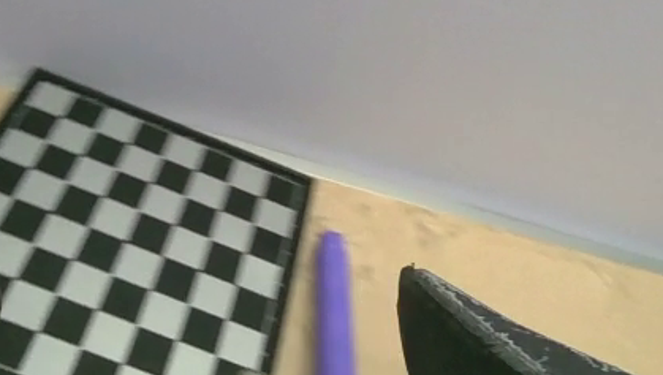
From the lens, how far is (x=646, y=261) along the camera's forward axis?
0.91 m

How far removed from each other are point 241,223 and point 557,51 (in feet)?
1.12

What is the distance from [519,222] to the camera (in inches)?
33.52

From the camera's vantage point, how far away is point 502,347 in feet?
0.33

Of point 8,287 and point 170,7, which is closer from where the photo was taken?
point 8,287

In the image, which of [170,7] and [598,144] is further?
[598,144]

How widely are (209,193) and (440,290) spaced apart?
0.55 metres

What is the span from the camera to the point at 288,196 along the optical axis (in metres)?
0.70

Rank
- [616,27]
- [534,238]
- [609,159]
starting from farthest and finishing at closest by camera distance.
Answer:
[534,238]
[609,159]
[616,27]

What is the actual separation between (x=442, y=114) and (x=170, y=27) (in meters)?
0.30

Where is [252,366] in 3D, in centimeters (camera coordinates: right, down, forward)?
(-6.8, 15.0, 57.2)

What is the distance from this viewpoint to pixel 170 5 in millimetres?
626

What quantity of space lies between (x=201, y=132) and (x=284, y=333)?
9.72 inches

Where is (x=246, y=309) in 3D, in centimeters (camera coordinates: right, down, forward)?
(-7.7, 10.7, 60.1)

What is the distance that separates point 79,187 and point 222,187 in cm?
14.0

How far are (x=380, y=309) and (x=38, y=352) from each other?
1.086 feet

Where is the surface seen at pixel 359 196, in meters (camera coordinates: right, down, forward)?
(0.028, 0.010, 0.768)

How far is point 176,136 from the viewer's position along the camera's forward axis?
68.3 centimetres

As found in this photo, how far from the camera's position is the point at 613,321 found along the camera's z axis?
0.81 m

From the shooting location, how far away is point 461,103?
28.55 inches

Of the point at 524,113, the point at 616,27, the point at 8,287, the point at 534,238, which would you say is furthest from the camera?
the point at 534,238

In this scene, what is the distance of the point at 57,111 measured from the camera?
0.64 metres
